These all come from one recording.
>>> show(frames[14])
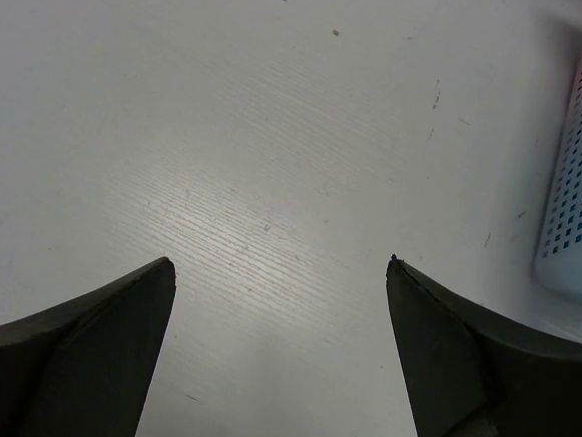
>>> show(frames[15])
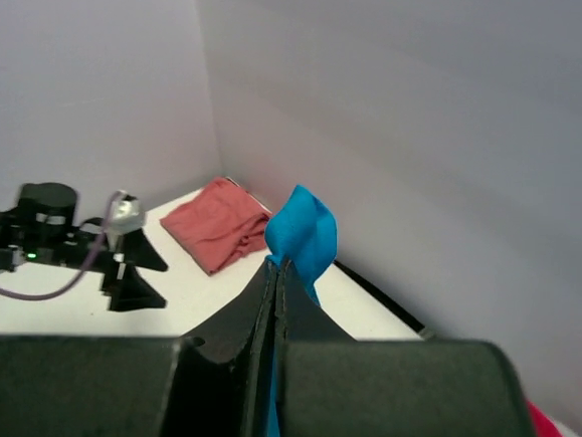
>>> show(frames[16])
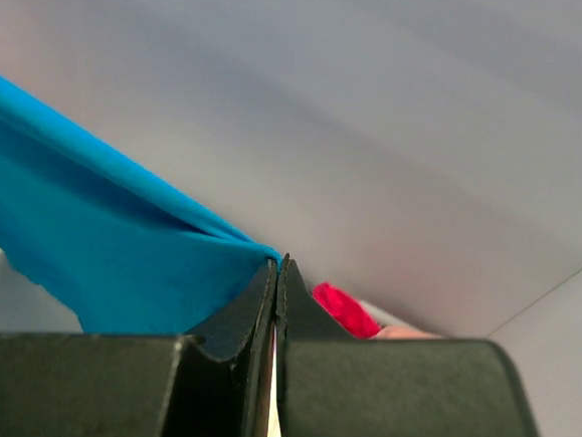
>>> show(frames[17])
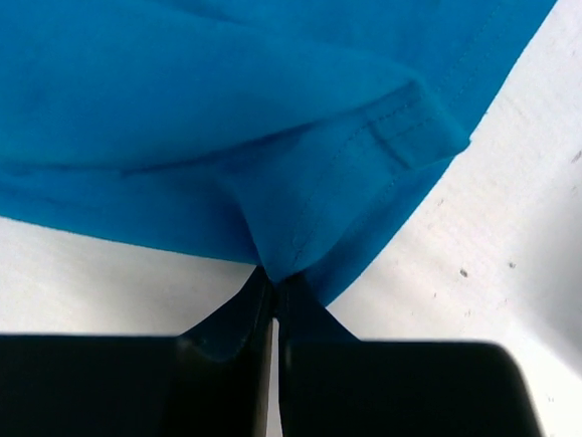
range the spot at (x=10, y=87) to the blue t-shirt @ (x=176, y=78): 4.8 cm
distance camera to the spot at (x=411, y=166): 14.5 cm
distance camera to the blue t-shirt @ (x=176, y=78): 12.5 cm
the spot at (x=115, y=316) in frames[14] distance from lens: 10.1 cm
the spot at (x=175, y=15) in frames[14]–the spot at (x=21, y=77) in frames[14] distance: 13.1 cm
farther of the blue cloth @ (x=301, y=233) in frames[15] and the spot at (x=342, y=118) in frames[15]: The spot at (x=342, y=118) in frames[15]
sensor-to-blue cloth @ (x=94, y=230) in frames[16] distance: 16.7 cm
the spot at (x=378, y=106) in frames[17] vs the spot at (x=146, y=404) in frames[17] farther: The spot at (x=378, y=106) in frames[17]
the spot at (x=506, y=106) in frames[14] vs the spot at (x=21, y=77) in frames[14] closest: The spot at (x=21, y=77) in frames[14]
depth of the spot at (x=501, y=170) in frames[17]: 15.1 cm
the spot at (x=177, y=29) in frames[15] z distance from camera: 93.0 cm
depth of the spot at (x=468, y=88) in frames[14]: 37.1 cm
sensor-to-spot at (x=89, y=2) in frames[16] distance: 59.7 cm
